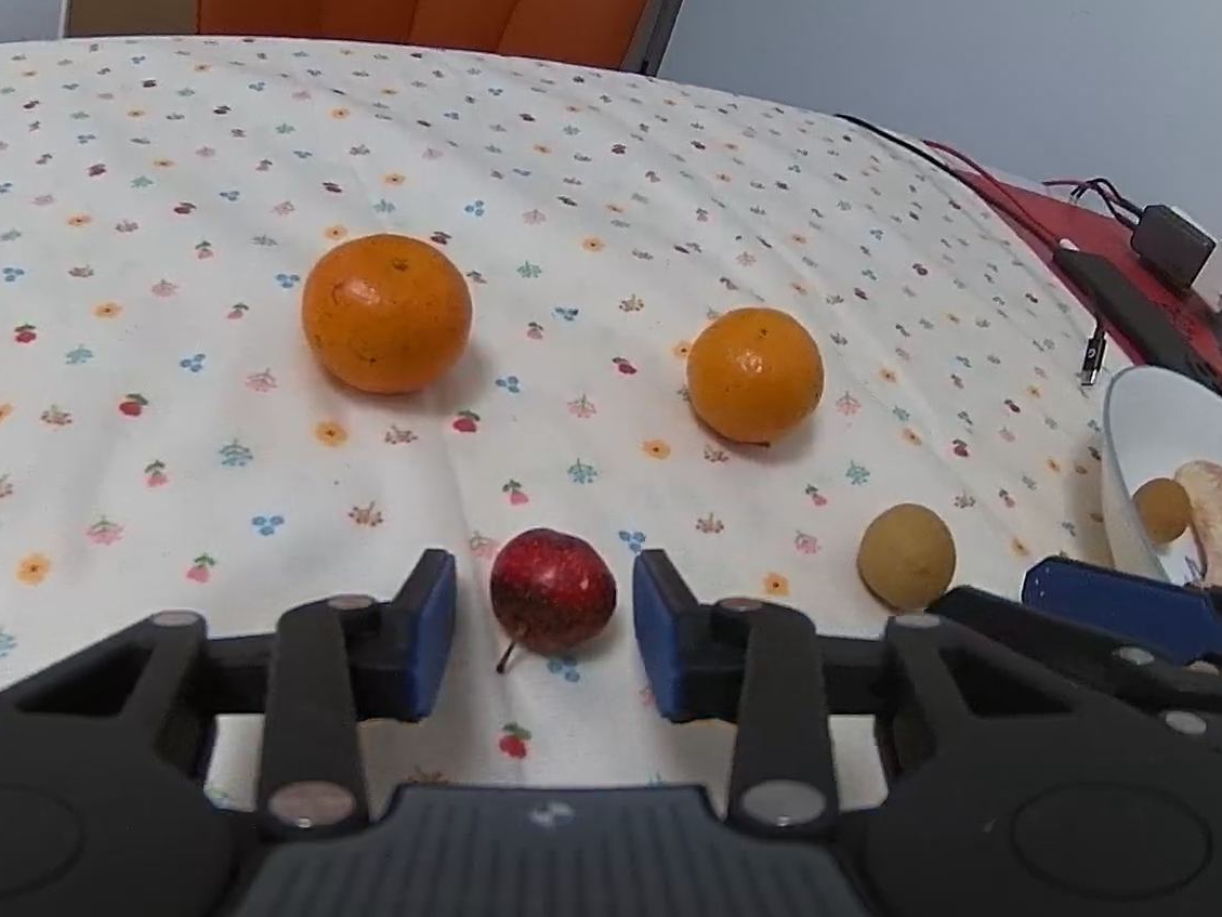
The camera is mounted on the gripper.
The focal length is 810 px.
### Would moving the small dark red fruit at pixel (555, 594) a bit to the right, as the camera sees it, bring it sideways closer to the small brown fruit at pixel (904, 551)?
Yes

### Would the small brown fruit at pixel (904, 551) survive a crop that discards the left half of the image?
Yes

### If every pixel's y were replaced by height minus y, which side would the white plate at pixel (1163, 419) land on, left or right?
Right

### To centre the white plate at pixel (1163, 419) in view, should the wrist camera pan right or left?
Right

